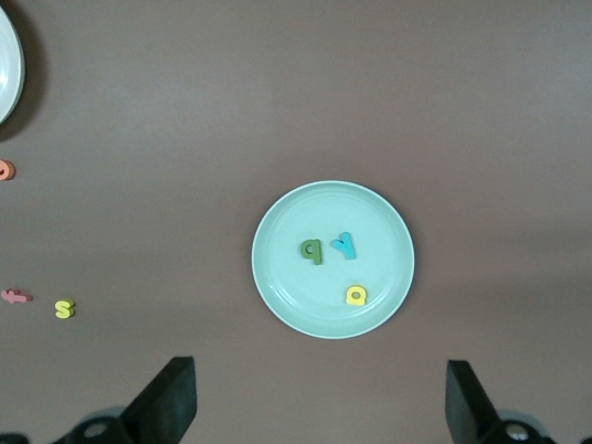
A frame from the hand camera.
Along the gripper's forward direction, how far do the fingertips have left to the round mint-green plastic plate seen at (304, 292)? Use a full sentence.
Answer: Measured along the approach axis, the fingertips are short of the round mint-green plastic plate seen at (304, 292) by 380 millimetres.
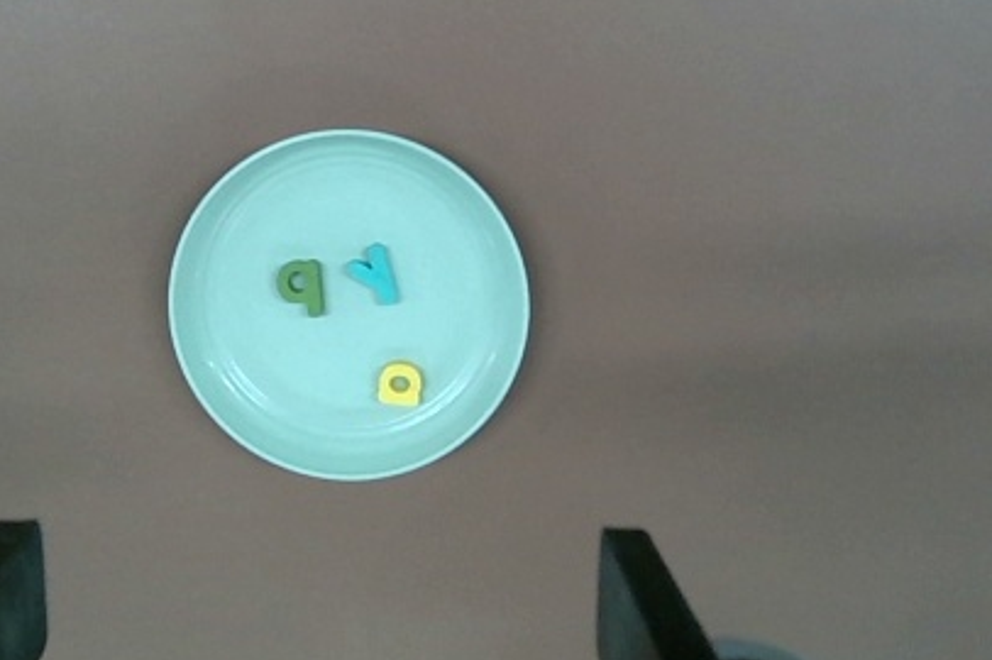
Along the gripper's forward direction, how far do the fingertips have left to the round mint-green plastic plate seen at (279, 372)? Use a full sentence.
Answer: Measured along the approach axis, the fingertips are short of the round mint-green plastic plate seen at (279, 372) by 379 millimetres.
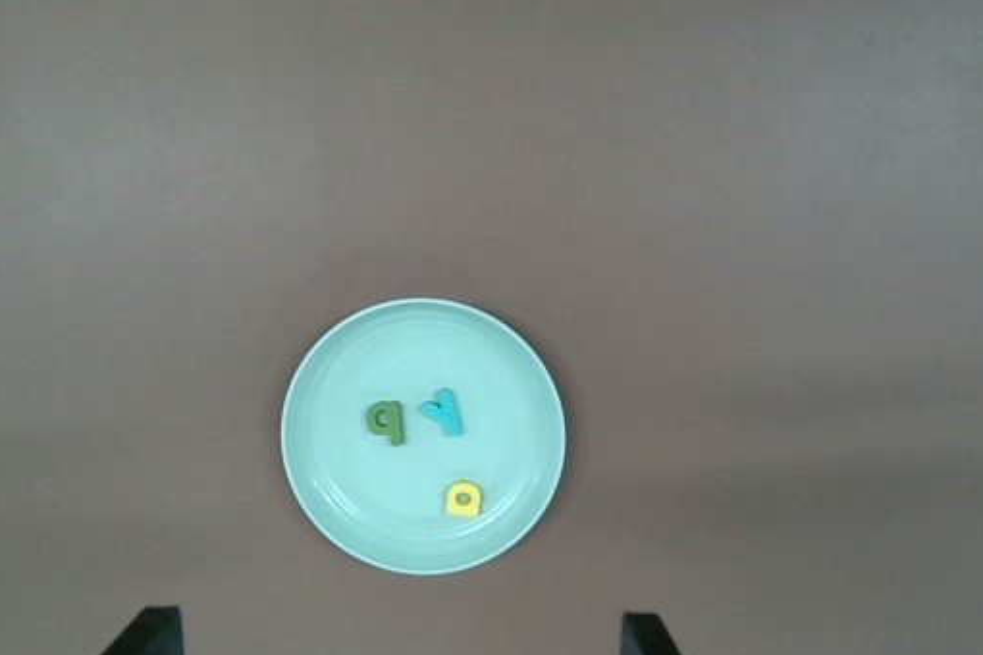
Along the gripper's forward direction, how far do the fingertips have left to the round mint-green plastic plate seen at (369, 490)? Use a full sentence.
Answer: Measured along the approach axis, the fingertips are short of the round mint-green plastic plate seen at (369, 490) by 379 millimetres.
